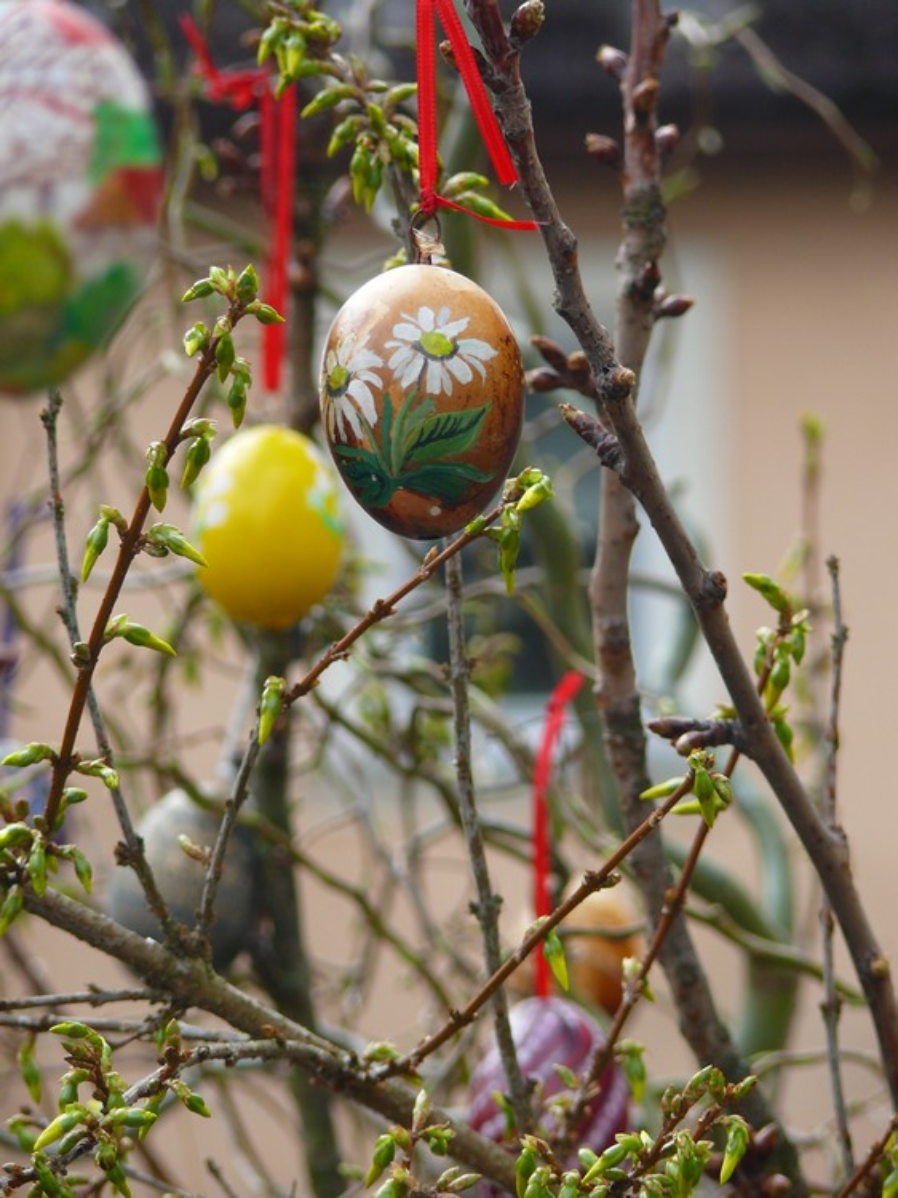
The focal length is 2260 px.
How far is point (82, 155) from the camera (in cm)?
72.7
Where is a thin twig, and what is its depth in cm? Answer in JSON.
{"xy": [825, 908], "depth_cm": 55.0}
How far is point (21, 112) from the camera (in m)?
0.719
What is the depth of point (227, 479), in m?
0.676
